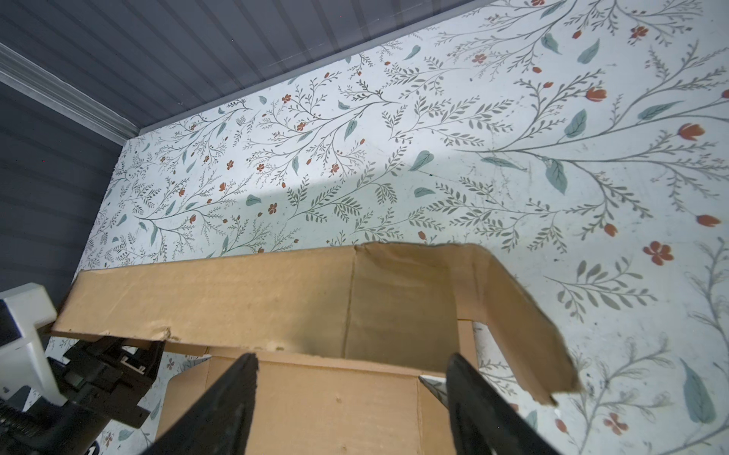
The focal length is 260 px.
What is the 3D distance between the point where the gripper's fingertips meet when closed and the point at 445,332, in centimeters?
3.9

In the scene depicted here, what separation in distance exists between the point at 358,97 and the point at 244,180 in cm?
21.8

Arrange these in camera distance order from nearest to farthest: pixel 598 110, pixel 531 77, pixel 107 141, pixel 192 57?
pixel 598 110, pixel 531 77, pixel 192 57, pixel 107 141

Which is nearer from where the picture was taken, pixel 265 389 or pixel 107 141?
pixel 265 389

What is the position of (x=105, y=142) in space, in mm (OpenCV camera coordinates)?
(-612, -185, 637)

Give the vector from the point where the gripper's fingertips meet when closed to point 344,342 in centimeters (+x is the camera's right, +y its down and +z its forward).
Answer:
(-0.2, -0.6, 0.6)

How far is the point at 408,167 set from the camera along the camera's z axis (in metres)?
0.31

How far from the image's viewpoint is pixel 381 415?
0.783 feet

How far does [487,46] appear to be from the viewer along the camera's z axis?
31.9 centimetres

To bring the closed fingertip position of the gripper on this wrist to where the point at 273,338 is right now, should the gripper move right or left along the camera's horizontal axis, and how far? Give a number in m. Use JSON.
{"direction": "left", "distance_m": 0.033}

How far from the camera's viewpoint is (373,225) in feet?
1.00

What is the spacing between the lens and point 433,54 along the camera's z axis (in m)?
0.35

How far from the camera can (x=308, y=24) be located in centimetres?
42.1

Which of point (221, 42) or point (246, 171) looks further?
point (221, 42)

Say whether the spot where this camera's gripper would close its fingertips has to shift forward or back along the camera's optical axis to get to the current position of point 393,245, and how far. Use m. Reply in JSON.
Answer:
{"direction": "forward", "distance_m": 0.020}

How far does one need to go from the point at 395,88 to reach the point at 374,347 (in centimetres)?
34.2

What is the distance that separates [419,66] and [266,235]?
30.6 centimetres

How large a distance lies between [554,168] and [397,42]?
27.5 cm

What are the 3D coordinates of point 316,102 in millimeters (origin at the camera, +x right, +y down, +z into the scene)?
(-56, -179, 410)

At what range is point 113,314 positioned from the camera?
17.4 cm

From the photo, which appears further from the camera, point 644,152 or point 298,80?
point 298,80

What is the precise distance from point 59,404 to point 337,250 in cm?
28.5

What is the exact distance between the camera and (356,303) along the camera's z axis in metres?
0.11

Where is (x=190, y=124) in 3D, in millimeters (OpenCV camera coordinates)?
(-341, -194, 543)

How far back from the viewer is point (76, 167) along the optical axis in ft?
1.91

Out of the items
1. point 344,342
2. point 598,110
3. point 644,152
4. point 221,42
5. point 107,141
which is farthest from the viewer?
point 107,141

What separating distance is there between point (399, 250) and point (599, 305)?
204 mm
